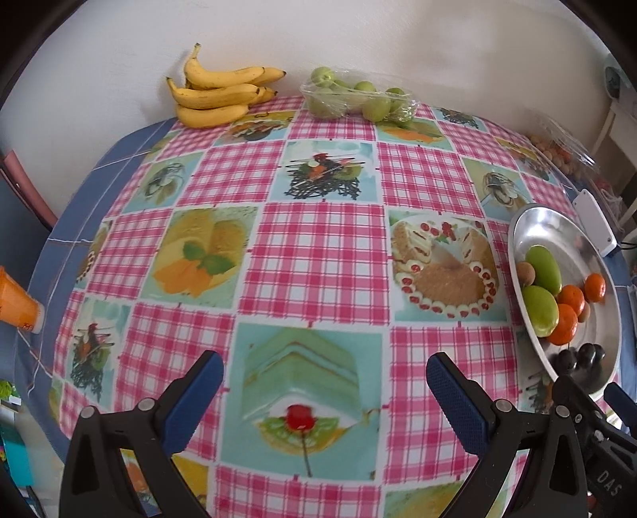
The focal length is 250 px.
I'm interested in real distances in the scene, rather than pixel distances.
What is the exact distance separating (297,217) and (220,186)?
119 millimetres

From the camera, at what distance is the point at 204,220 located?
9.39 inches

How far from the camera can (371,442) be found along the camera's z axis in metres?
0.141

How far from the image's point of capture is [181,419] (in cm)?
6.4

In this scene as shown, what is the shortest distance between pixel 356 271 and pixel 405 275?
1.69 inches

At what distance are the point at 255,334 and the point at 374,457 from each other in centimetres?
12.8

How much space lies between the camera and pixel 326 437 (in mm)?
144

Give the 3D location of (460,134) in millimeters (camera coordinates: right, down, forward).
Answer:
(237, -251, 315)

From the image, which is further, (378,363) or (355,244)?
(355,244)

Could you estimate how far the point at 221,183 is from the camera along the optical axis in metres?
0.266

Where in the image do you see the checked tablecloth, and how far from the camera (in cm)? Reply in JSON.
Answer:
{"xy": [319, 247], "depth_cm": 21.5}

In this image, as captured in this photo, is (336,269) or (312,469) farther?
(336,269)

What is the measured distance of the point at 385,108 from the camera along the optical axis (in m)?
0.285

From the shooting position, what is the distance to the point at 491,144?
0.305 m

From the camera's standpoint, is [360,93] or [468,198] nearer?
[468,198]

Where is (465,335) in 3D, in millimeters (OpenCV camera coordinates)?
(117, 45, 172)

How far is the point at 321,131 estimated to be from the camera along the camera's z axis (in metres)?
0.301

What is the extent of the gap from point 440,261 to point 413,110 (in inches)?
9.86
